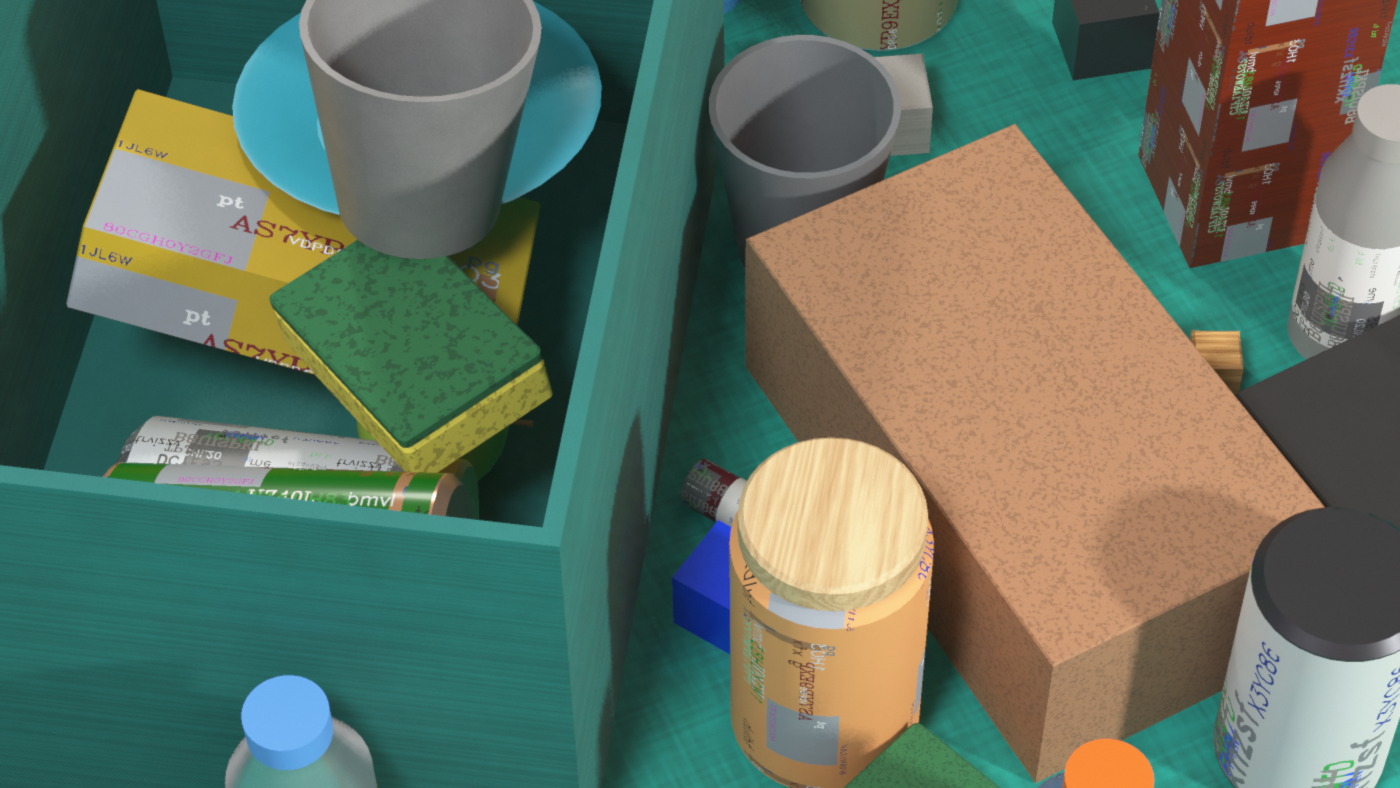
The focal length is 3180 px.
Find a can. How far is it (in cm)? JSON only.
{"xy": [1315, 656], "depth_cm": 112.4}
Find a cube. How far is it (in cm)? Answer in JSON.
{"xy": [1106, 35], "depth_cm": 142.6}
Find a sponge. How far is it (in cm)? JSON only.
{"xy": [412, 352], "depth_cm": 117.5}
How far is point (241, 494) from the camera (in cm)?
104.4
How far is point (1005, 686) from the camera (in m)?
1.214
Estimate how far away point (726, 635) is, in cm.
125.4
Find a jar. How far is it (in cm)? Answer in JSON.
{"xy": [827, 610], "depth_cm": 112.1}
